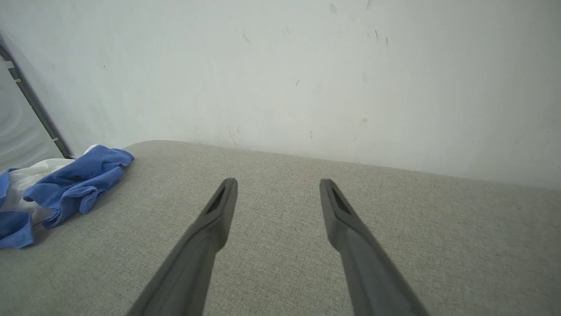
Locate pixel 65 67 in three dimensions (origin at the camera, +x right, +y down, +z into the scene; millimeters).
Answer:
(-932, -393, 908)

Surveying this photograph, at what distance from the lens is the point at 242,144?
0.669m

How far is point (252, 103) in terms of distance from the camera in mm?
577

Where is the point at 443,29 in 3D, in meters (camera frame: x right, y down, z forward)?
(0.267, -0.206, 0.338)

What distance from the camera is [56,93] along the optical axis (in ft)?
3.516

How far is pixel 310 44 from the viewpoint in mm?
438

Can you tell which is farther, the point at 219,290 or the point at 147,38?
the point at 147,38

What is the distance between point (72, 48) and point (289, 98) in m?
0.932

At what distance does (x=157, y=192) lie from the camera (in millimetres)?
356

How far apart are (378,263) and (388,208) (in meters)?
0.244

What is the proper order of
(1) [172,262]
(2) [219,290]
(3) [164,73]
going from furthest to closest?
(3) [164,73] → (2) [219,290] → (1) [172,262]

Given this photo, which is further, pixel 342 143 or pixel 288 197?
pixel 342 143

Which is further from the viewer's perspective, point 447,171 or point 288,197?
point 447,171

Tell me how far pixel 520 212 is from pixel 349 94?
32.3 centimetres

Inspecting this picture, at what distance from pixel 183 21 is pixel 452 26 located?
577 millimetres

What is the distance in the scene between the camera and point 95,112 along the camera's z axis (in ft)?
3.211

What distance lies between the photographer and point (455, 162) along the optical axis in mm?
432

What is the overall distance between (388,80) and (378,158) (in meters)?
0.175

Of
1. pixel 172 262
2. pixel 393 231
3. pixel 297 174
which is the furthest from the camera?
pixel 297 174

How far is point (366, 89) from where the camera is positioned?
436mm

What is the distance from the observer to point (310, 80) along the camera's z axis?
0.477m

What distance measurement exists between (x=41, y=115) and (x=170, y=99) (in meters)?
1.175

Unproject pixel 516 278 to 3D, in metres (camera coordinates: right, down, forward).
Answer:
(0.220, 0.113, 0.185)
